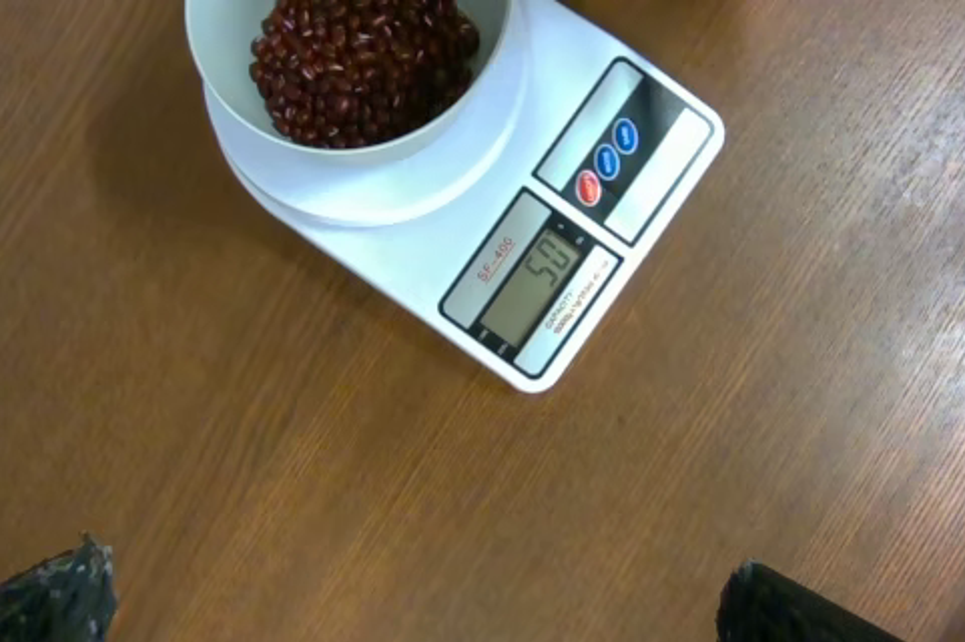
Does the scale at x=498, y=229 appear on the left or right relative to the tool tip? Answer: Right
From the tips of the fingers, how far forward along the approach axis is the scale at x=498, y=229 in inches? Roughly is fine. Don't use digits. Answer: Eight inches
